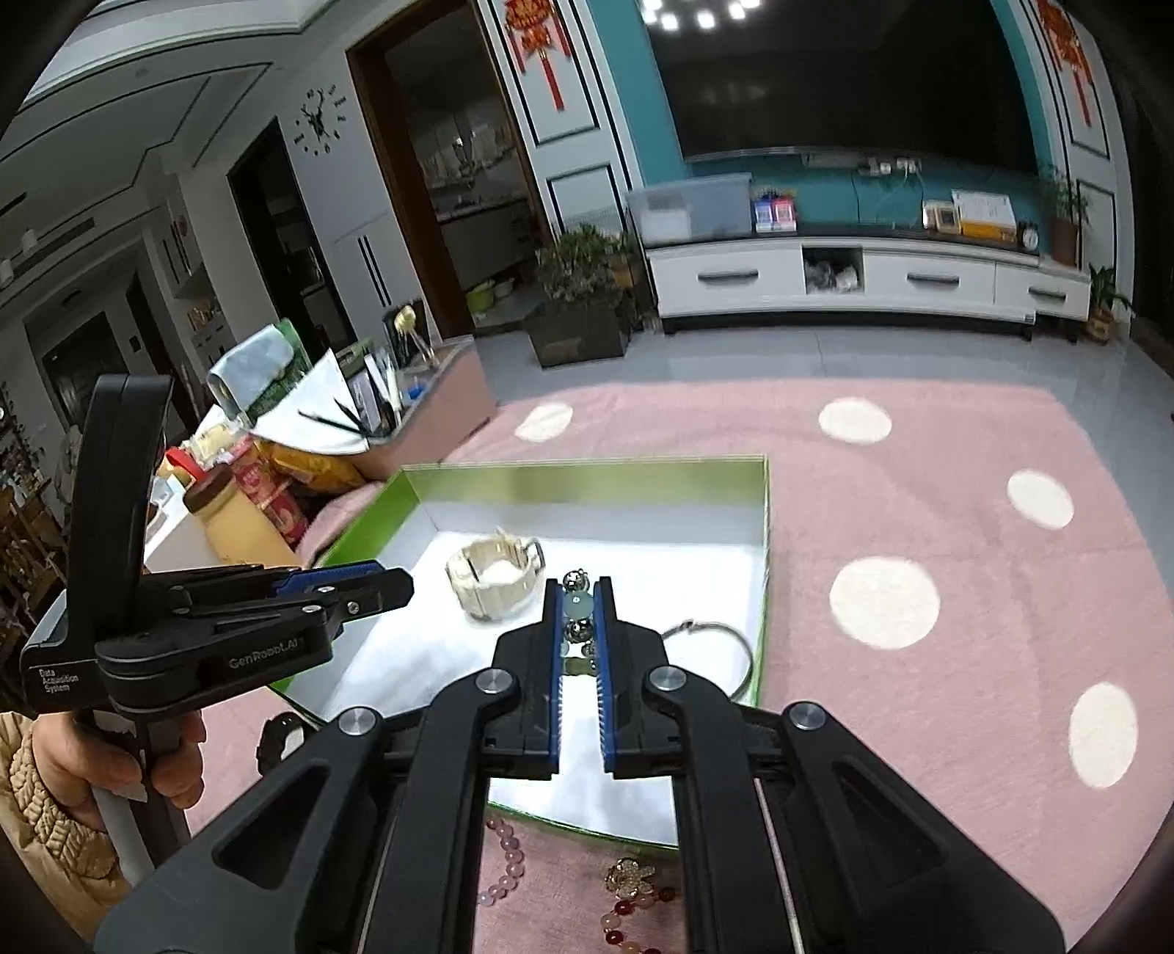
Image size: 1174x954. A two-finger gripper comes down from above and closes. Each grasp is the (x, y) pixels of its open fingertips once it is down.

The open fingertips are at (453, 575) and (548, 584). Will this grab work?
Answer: Yes

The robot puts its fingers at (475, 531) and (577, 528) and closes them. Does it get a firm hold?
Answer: No

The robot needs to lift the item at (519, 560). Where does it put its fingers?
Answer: [[453, 603], [548, 582]]

